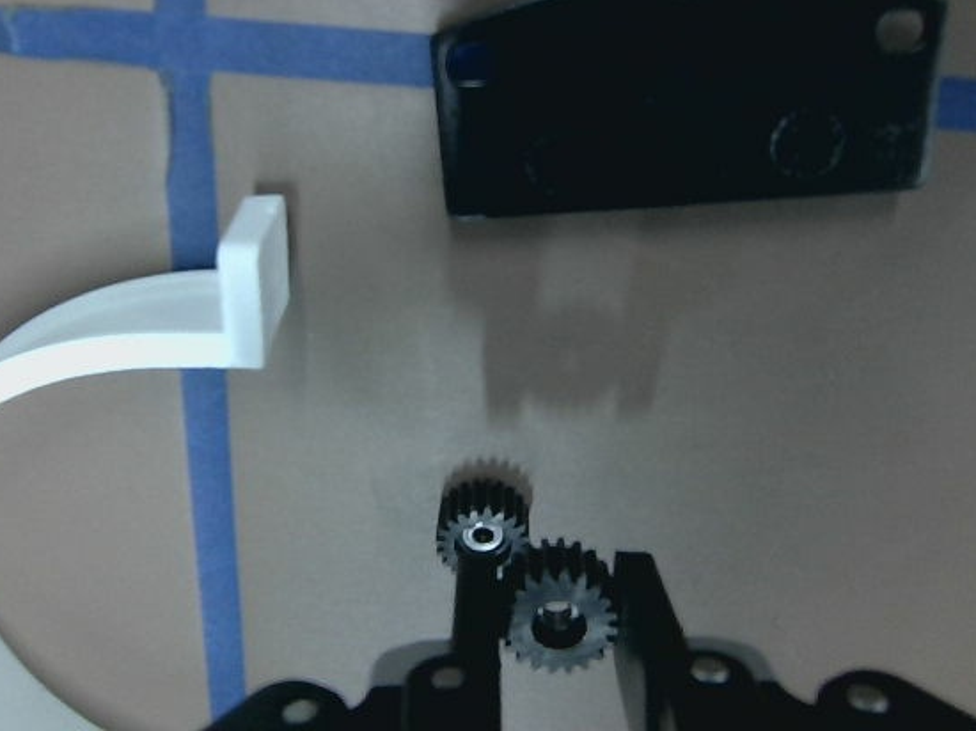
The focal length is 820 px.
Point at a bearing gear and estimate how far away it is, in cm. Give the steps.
Pixel: (563, 616)
Opposite edges: (562, 540), (562, 668)
Span in pixels = 668 - 540 = 128 px
Physical span: about 2.4 cm
Distance = focal length * physical span / span in pixels = 820 * 2.4 / 128 = 15.4 cm
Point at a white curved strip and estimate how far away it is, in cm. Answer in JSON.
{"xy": [204, 318], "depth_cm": 15.4}
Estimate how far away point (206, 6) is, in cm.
15.0
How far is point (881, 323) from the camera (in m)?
0.176
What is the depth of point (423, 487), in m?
0.194
